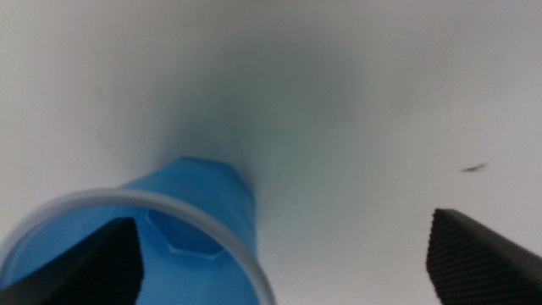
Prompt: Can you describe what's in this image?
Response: A blue round container with a pale rim sits at the lower left on a light surface, with dark gripper tips at the bottom edge and a small dark mark on the right.

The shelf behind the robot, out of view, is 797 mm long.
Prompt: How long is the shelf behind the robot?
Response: The shelf is 797 mm long.

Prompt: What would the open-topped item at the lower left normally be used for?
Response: Holding things

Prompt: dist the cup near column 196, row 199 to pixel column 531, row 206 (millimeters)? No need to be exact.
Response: 131

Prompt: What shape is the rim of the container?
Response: The rim is round.

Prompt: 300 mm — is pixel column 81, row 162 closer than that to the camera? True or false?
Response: True.

